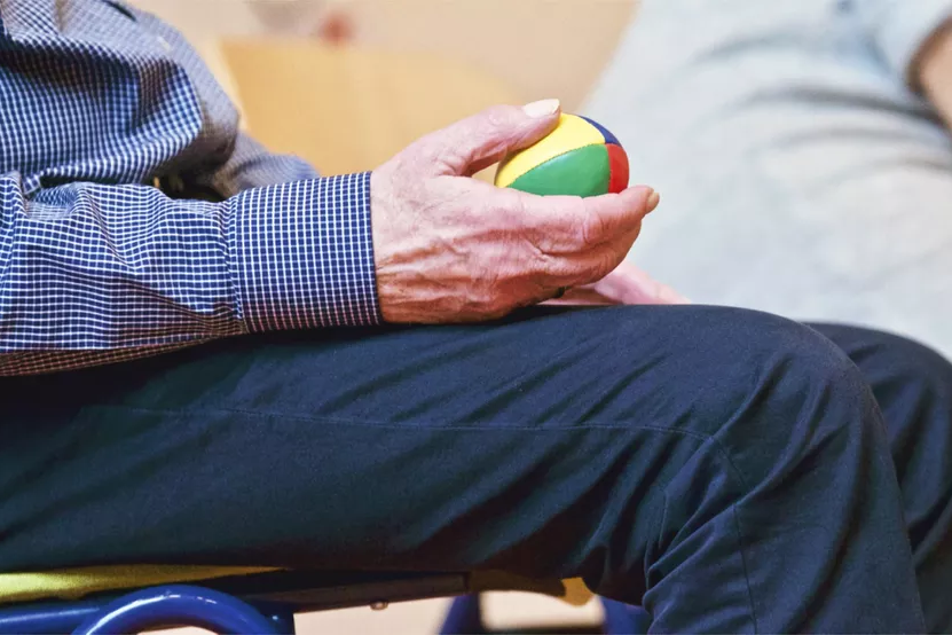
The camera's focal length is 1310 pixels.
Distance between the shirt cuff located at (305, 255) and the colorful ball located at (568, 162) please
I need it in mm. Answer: 144
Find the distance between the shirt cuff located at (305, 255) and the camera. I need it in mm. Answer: 652
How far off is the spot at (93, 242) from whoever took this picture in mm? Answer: 632
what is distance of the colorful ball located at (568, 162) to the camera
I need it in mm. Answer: 678
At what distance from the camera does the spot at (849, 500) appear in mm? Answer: 594
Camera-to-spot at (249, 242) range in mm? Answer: 649
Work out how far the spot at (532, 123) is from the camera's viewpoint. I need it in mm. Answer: 677
